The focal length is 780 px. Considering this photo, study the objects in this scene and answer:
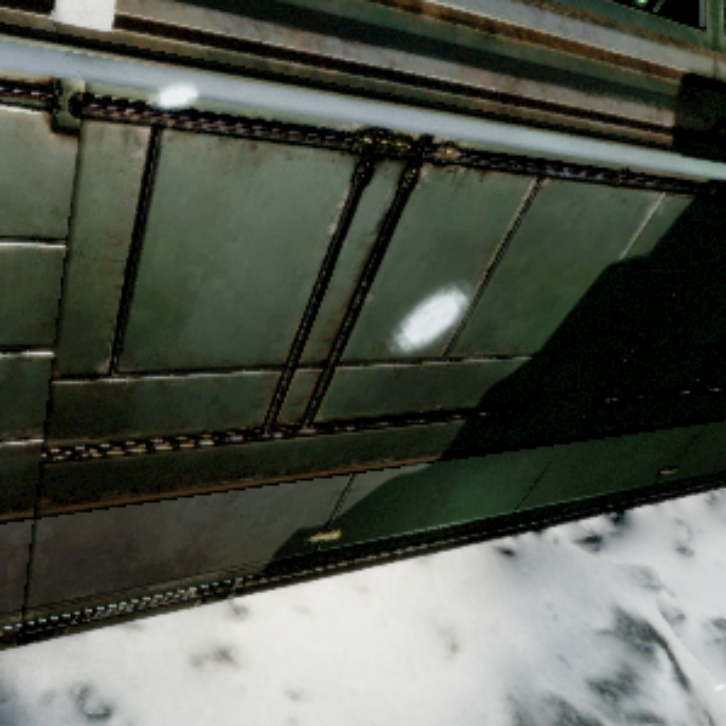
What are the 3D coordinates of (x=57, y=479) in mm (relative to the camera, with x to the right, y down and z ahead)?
(-1326, 508, 3227)

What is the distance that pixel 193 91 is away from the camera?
262 cm

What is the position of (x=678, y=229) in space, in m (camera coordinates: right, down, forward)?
(1.63, -0.64, 4.48)

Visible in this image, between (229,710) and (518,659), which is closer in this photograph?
(229,710)

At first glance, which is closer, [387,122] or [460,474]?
[387,122]

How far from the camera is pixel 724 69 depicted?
482 centimetres

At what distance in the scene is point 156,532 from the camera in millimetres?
3810

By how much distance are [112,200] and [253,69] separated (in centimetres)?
71

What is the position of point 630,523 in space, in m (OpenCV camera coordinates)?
(2.34, 1.46, 6.93)

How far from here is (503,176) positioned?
3521 millimetres

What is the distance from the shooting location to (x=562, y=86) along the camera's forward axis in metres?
3.96

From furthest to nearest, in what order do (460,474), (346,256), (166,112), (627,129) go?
1. (460,474)
2. (627,129)
3. (346,256)
4. (166,112)

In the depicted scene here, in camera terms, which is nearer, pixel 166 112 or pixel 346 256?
pixel 166 112

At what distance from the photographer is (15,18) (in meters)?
2.45

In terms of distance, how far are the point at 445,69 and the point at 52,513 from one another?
251 cm

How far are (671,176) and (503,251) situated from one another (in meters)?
0.95

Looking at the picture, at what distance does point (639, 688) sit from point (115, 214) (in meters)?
4.66

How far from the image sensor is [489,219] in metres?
3.64

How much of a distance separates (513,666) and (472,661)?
33 centimetres

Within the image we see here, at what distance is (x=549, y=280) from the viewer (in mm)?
4173

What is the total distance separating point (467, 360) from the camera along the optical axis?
4252 millimetres

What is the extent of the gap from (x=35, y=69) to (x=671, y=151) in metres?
3.20

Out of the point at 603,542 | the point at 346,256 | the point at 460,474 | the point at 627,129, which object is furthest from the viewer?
the point at 603,542
